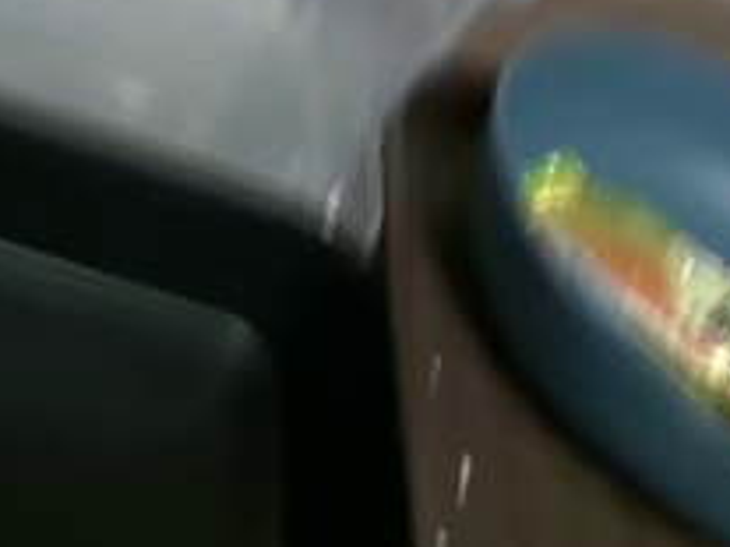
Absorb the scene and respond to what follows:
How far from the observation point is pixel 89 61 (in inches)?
12.37

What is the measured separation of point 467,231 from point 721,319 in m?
0.077

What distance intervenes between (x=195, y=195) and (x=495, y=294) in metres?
0.103

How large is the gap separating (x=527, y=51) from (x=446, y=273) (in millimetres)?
77

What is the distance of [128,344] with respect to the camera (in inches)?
11.07

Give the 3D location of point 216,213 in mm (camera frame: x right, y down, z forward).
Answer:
(-37, -15, 283)

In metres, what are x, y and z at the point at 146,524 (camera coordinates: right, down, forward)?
(-0.049, 0.055, 0.251)

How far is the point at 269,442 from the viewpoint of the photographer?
0.933 feet

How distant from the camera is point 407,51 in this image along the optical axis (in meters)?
0.306

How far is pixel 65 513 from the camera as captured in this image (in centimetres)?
24.2

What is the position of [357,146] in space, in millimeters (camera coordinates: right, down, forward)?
(-4, -36, 335)

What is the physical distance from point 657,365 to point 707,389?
0.188 ft

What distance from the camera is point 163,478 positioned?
0.261 meters

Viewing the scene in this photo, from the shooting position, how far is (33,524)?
23.6 centimetres

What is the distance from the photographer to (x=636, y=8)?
572 millimetres

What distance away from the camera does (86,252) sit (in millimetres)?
284

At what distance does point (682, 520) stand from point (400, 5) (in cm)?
16.1
